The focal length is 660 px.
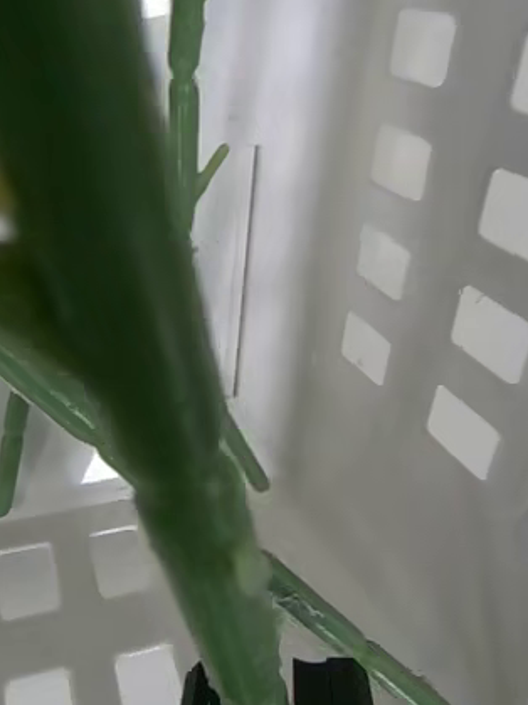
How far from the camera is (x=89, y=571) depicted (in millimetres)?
184

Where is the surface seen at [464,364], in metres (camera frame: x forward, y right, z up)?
(0.146, 0.044, -0.003)

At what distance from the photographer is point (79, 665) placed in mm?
163

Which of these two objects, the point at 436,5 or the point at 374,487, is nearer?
the point at 436,5

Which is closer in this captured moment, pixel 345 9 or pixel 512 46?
pixel 512 46

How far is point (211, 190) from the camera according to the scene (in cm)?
16.2

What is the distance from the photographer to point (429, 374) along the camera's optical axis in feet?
0.51

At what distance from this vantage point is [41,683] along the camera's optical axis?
6.22 inches

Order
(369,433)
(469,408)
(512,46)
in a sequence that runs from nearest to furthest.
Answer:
(512,46) < (469,408) < (369,433)

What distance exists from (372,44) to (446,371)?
0.255 feet

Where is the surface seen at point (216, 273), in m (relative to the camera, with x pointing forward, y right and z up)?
(0.174, -0.013, 0.021)

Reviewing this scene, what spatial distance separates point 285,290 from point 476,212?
6.3 centimetres

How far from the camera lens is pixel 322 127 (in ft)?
0.54

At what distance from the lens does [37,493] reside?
188mm

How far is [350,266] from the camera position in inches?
6.92

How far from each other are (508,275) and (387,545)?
0.278 feet

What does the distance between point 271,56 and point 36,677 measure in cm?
15.8

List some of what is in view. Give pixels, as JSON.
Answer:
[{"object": "green stem", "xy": [121, 229]}]
